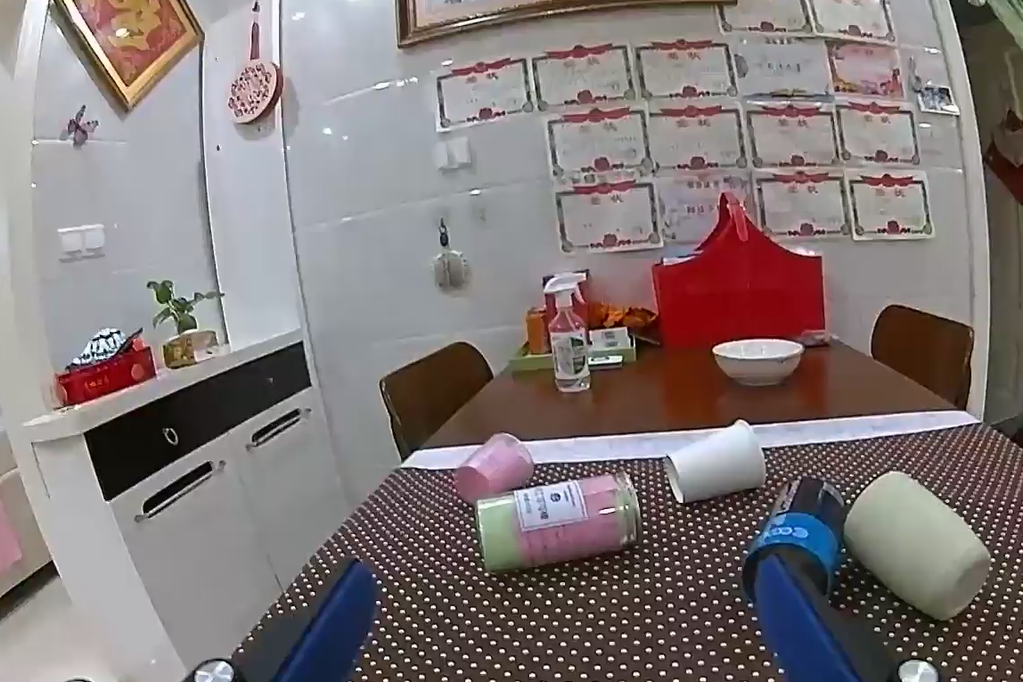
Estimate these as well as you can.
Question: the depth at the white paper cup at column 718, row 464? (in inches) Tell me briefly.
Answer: The white paper cup at column 718, row 464 sits 20.6 in from the camera.

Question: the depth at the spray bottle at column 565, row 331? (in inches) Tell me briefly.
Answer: The spray bottle at column 565, row 331 sits 40.0 in from the camera.

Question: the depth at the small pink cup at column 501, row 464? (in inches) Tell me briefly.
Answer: The small pink cup at column 501, row 464 sits 23.3 in from the camera.

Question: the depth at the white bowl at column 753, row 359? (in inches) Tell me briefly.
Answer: The white bowl at column 753, row 359 sits 34.8 in from the camera.

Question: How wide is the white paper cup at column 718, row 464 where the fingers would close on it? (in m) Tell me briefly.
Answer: Width-wise, the white paper cup at column 718, row 464 comes in at 0.062 m.

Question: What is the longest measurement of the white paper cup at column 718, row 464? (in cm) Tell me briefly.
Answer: Tip to tip, the white paper cup at column 718, row 464 measures about 9.8 cm.

